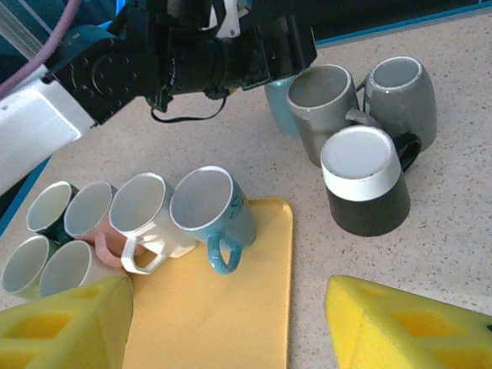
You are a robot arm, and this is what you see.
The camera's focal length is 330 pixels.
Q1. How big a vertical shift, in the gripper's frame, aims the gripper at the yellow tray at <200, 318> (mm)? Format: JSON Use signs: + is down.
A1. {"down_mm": 266}

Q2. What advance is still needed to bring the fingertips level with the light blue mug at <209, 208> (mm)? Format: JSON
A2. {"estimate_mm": 283}

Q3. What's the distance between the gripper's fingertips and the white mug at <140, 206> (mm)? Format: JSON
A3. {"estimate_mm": 358}

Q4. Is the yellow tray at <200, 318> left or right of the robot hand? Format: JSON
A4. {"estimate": "left"}

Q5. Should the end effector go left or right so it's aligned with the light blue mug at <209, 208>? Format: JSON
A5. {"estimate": "left"}

